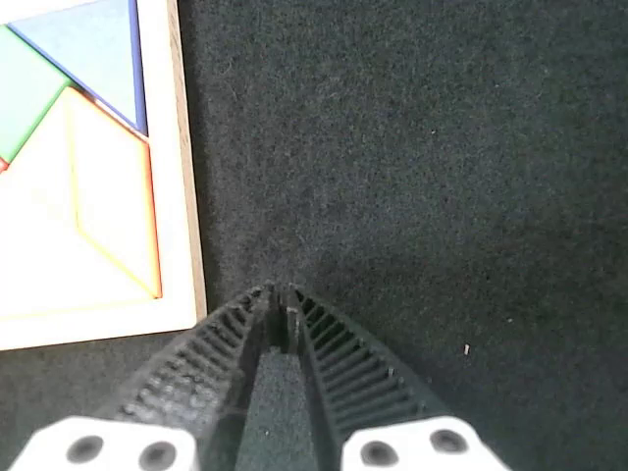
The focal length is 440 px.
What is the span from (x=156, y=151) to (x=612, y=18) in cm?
13.9

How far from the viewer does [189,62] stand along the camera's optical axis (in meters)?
0.144

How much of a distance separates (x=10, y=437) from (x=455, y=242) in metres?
0.160

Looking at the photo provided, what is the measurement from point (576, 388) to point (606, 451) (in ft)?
0.062

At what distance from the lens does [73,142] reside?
0.146m

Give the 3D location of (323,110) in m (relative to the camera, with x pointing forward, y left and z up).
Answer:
(0.136, 0.000, 0.038)

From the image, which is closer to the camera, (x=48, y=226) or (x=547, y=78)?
(x=547, y=78)

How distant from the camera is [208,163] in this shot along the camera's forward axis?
0.464ft

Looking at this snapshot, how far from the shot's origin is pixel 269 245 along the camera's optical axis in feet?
0.449

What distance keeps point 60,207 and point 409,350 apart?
0.394 feet

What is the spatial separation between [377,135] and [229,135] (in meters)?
0.047

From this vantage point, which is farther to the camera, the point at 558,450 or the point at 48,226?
the point at 48,226

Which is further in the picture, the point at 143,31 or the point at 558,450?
the point at 143,31

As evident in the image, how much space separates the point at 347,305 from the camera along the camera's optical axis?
0.132m

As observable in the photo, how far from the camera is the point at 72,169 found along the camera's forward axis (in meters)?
0.145

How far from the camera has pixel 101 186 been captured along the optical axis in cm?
14.4

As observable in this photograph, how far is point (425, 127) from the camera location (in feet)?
0.428

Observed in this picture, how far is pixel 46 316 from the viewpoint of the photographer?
0.144m

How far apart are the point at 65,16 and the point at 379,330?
147 millimetres

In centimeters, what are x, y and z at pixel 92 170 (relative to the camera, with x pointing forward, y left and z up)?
(14.4, 7.5, 2.1)

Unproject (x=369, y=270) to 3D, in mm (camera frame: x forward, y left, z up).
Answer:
(132, -14, -10)
